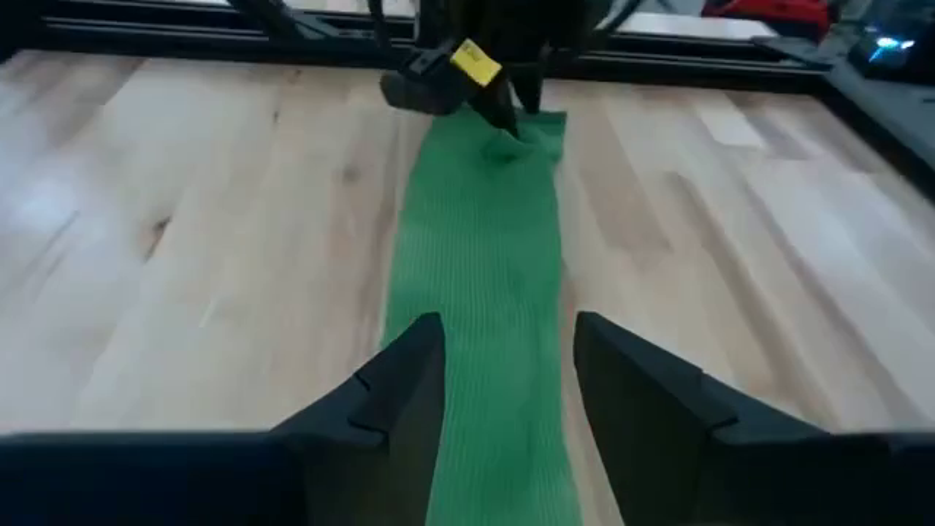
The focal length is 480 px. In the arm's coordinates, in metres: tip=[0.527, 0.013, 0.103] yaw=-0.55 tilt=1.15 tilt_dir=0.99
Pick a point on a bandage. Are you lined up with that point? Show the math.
Bandage: at (475, 249)
Going straight down, the gripper lands at: (470, 506)
Offset right in the image ≈ 0.003 m
Offset up in the image ≈ 0.143 m
Image right, in the arm's axes = (cos(yaw), sin(yaw)) = (cos(-0.55), sin(-0.55)) = (0.853, -0.523)
Image up, in the arm's axes = (-sin(yaw), cos(yaw)) = (0.523, 0.853)
Move = offset right × image right + offset up × image up = 0.003 × (0.853, -0.523) + 0.143 × (0.523, 0.853) = (0.077, 0.120) m
Target = tip + move = (0.527, 0.013) + (0.077, 0.120) = (0.604, 0.133) m
Length of the move = √(0.077² + 0.120²) = 0.143 m
Lined up (within 0.02 m)? 0.143 ≥ 0.02, so no
